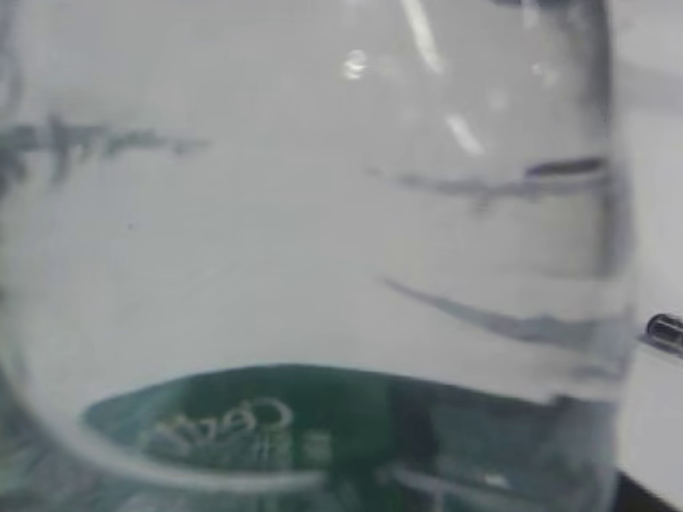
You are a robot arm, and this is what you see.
[request] Under 14 cm from the camera, point (640, 276)?
[reply] no
[request] what is distance of point (600, 313) to the camera
[reply] 26.2 cm
[request] What's the as-the-crow-flies distance from point (527, 222) to point (575, 392)?
[reply] 8.2 cm
[request] need distance point (680, 15) to point (538, 258)
[reply] 36.2 cm
[request] I wonder if point (680, 15) is further away from the camera than point (575, 392).
[reply] yes
[request] For this image, determine the depth of point (527, 222).
[reply] 29.5 cm
[request] What's the distance from my viewpoint to point (538, 258)?
[reply] 27.7 cm
[request] What is the true 3D distance from point (600, 313) to point (658, 70)?
[reply] 25.1 cm
